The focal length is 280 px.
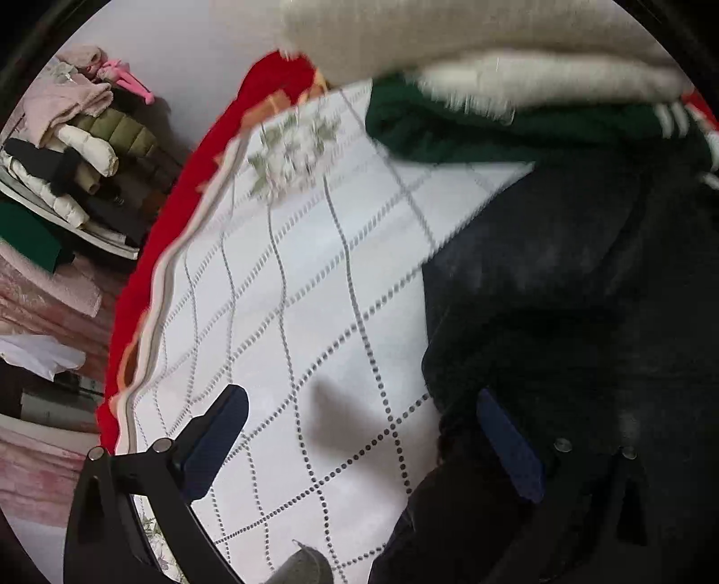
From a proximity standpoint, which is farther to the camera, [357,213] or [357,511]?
[357,213]

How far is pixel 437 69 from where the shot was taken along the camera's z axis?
13.2 cm

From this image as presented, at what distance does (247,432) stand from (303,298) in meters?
0.113

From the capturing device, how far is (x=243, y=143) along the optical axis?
12.77 inches

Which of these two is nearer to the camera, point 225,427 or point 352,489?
point 225,427

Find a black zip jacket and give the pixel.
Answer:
(561, 314)

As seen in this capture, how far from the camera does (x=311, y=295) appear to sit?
201 millimetres

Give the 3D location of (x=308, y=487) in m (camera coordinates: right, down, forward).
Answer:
(-0.032, 0.119, 0.149)

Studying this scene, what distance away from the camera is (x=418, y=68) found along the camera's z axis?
5.45 inches

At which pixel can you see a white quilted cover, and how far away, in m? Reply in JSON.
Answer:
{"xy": [292, 292], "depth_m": 0.210}

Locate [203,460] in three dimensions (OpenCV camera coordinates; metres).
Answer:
(-0.049, 0.050, 0.068)

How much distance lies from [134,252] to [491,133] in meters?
1.223

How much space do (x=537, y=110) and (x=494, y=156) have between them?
0.180ft

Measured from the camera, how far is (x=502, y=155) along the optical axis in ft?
0.559

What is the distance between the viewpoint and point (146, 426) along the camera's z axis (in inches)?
8.98

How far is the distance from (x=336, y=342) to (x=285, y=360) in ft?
0.141

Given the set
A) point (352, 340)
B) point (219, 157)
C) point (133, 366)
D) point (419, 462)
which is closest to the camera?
point (419, 462)

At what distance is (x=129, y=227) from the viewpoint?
80.4 centimetres

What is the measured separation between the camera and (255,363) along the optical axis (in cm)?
20.3

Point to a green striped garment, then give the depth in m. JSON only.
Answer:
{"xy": [472, 126], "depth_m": 0.163}
